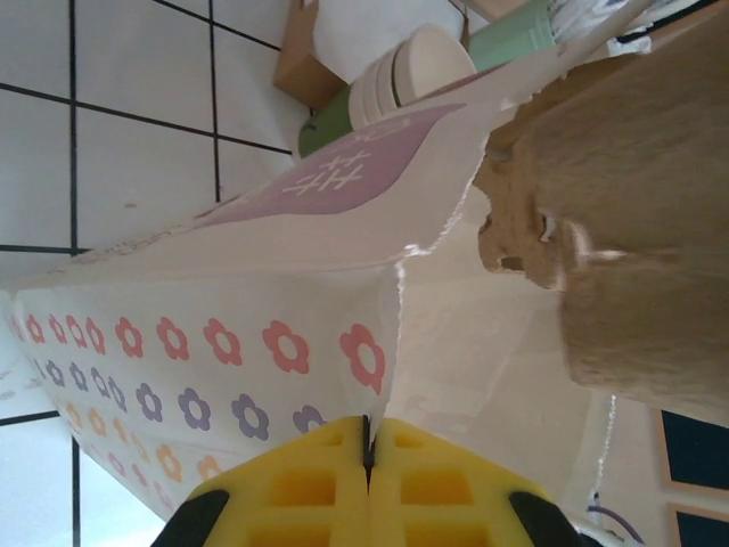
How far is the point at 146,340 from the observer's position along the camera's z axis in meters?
0.15

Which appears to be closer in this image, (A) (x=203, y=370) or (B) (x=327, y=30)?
(A) (x=203, y=370)

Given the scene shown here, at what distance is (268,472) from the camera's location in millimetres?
70

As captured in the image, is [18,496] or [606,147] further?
[18,496]

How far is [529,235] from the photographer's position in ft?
0.33

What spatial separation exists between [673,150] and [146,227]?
1.061ft

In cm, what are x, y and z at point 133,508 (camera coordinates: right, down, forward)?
(-14.9, 15.2, 29.1)

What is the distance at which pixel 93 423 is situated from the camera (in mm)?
227

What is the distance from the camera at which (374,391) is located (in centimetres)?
8.9

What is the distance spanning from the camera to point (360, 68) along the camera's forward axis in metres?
0.42

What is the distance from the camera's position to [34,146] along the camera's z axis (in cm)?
28.0

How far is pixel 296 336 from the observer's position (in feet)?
0.33

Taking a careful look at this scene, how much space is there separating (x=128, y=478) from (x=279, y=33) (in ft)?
1.27

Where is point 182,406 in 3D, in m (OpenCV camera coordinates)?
(-0.060, 0.043, 0.149)

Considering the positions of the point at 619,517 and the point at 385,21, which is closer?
the point at 385,21

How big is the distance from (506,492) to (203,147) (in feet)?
1.16

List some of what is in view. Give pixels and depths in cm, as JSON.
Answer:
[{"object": "takeout coffee", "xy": [342, 114], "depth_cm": 34.9}, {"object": "flowered bag wall", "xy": [228, 342], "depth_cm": 11.7}]

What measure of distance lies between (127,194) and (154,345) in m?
0.21
